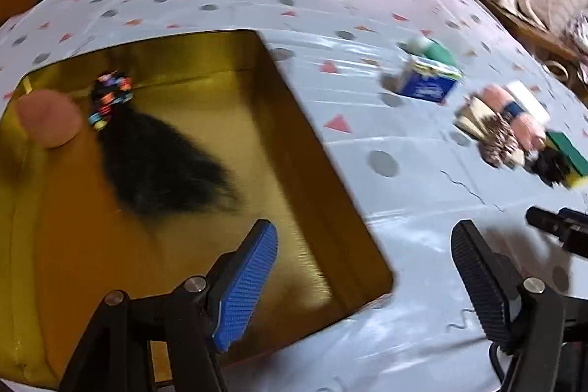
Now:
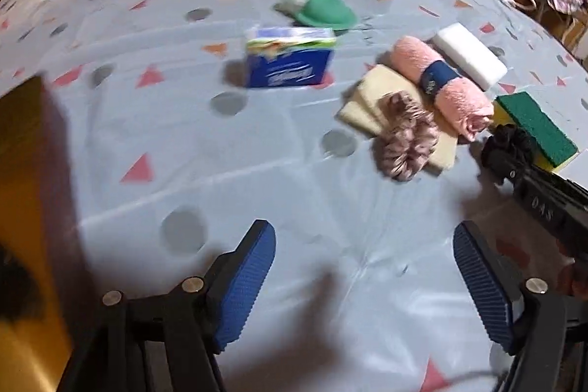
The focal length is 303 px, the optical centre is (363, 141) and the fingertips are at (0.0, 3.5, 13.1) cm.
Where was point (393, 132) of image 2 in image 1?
[491, 137]
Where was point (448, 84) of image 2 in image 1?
[520, 115]
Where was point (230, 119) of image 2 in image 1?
[395, 108]
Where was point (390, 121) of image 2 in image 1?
[489, 131]
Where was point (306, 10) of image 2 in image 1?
[427, 53]
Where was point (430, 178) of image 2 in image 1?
[510, 169]
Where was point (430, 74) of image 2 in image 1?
[508, 108]
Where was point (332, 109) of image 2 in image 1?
[451, 119]
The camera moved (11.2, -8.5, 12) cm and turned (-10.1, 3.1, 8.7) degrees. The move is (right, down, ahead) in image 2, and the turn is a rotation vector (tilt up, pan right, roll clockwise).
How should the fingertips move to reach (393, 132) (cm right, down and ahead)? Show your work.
Match in image 1: (491, 137)
Lens distortion: too large to triangulate
Estimated depth ≈ 23.3 cm
Right of the camera = (x − centre x) × depth / focal length = (393 − 363) × 23.3 / 303 = 2.3 cm
Down from the camera = (y − centre y) × depth / focal length = (132 − 141) × 23.3 / 303 = -0.7 cm
Offset = (right, down, depth) − fingertips = (2.3, -0.7, 23.3) − (0.0, 3.5, 13.1) = (2.3, -4.2, 10.2) cm
Would closing now pinch that exact spot? no
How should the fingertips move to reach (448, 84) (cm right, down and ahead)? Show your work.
Match in image 1: (520, 115)
Lens distortion: too large to triangulate
Estimated depth ≈ 26.6 cm
Right of the camera ≈ 7.8 cm
Down from the camera ≈ -5.2 cm
Offset = (right, down, depth) − fingertips = (7.8, -5.2, 26.6) − (0.0, 3.5, 13.1) = (7.8, -8.7, 13.5) cm
Would closing now pinch that exact spot? no
